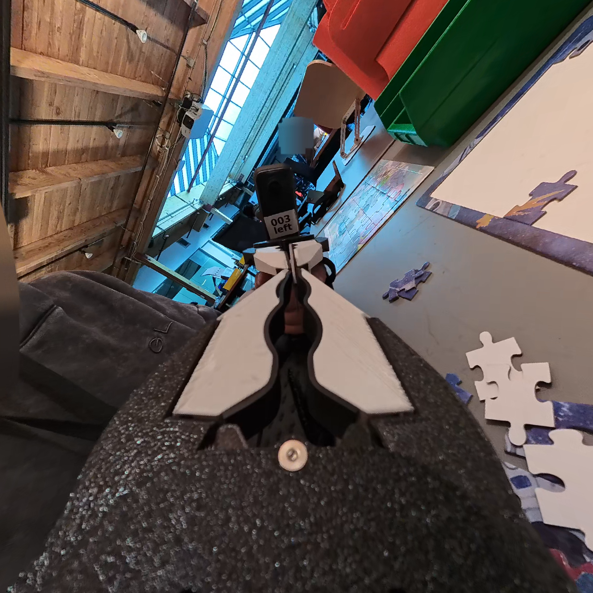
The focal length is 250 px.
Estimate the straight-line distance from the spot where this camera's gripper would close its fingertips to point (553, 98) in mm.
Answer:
292

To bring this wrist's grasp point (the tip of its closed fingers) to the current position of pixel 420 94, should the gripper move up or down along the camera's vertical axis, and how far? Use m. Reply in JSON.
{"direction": "up", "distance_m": 0.232}

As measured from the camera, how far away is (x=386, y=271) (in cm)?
30.1

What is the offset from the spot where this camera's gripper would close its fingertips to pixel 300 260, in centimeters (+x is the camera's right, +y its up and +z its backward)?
(0.4, 1.1, -2.8)

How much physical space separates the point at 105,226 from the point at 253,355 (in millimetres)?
6026

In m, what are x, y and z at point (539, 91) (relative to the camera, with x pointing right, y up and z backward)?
(0.241, 0.203, -0.247)

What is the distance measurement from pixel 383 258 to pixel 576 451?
251mm

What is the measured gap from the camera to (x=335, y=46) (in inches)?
20.72

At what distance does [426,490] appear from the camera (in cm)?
4.6

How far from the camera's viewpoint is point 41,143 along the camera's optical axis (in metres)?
2.935

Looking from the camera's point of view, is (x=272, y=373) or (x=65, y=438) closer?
(x=272, y=373)

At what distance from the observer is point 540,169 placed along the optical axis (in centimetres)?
19.3

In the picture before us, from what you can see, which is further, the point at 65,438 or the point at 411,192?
the point at 411,192

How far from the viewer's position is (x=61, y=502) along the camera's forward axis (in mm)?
211

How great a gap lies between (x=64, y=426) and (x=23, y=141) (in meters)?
4.157

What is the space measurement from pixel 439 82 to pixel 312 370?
39.3 cm

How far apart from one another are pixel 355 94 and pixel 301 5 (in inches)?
247.51

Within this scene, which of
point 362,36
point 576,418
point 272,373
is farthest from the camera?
point 362,36

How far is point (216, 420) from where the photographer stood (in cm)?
6.2

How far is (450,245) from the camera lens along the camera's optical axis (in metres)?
0.233

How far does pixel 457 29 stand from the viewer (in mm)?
269

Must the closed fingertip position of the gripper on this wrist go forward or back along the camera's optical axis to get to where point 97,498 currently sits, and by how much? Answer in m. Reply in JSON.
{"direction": "back", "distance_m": 0.104}

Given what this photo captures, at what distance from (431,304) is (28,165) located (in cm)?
456.7

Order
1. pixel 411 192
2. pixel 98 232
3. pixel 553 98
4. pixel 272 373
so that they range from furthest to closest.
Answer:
1. pixel 98 232
2. pixel 411 192
3. pixel 553 98
4. pixel 272 373

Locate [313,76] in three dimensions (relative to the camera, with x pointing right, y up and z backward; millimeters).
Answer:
(60, 777, -877)

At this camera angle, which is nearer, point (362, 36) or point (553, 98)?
point (553, 98)

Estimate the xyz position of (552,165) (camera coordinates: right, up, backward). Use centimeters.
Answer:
(19.2, 9.9, -18.7)
